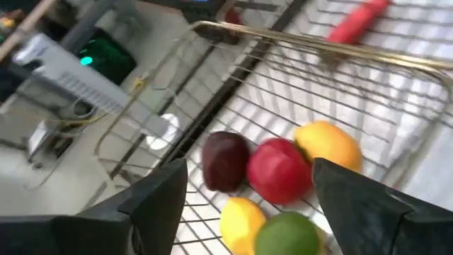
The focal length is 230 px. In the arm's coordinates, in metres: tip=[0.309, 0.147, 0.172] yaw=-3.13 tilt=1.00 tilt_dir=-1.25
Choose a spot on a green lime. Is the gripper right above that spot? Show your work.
Green lime: at (287, 236)
Where the gripper would land: (300, 219)
Offset right in the image ≈ -0.012 m
Offset up in the image ≈ -0.014 m
Image right, in the arm's axes = (cos(yaw), sin(yaw)) = (cos(-3.13), sin(-3.13)) = (-1.000, -0.012)
Image up, in the arm's axes = (-sin(yaw), cos(yaw)) = (0.012, -1.000)
Move = offset right × image right + offset up × image up = -0.012 × (-1.000, -0.012) + (-0.014) × (0.012, -1.000) = (0.012, 0.014) m
Goal = tip + move = (0.309, 0.147) + (0.012, 0.014) = (0.321, 0.161) m
Length of the move = √(0.012² + 0.014²) = 0.018 m
Lined up (within 0.02 m)? 0.018 < 0.02, so yes
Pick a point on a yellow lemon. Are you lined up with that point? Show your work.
Yellow lemon: at (243, 219)
Where the gripper would land: (300, 219)
Offset right in the image ≈ -0.056 m
Offset up in the image ≈ 0.006 m
Image right, in the arm's axes = (cos(yaw), sin(yaw)) = (cos(-3.13), sin(-3.13)) = (-1.000, -0.012)
Image up, in the arm's axes = (-sin(yaw), cos(yaw)) = (0.012, -1.000)
Move = offset right × image right + offset up × image up = -0.056 × (-1.000, -0.012) + 0.006 × (0.012, -1.000) = (0.056, -0.005) m
Goal = tip + move = (0.309, 0.147) + (0.056, -0.005) = (0.365, 0.142) m
Length of the move = √(0.056² + (-0.005)²) = 0.056 m
Lined up (within 0.02 m)? 0.056 ≥ 0.02, so no
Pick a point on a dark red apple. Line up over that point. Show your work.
Dark red apple: at (225, 155)
Where the gripper would land: (300, 219)
Offset right in the image ≈ -0.067 m
Offset up in the image ≈ 0.071 m
Image right, in the arm's axes = (cos(yaw), sin(yaw)) = (cos(-3.13), sin(-3.13)) = (-1.000, -0.012)
Image up, in the arm's axes = (-sin(yaw), cos(yaw)) = (0.012, -1.000)
Move = offset right × image right + offset up × image up = -0.067 × (-1.000, -0.012) + 0.071 × (0.012, -1.000) = (0.068, -0.070) m
Goal = tip + move = (0.309, 0.147) + (0.068, -0.070) = (0.377, 0.077) m
Length of the move = √(0.068² + (-0.070)²) = 0.098 m
Already lined up (within 0.02 m)? 0.098 ≥ 0.02, so no
